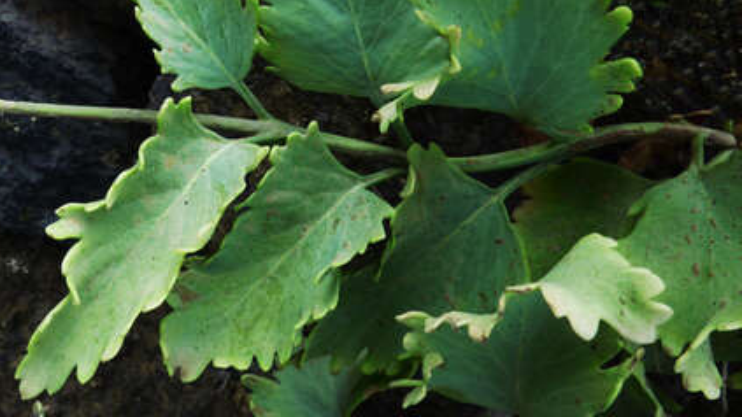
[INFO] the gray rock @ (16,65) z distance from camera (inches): 11
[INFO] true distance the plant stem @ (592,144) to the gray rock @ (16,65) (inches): 5
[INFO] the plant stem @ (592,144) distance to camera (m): 0.27
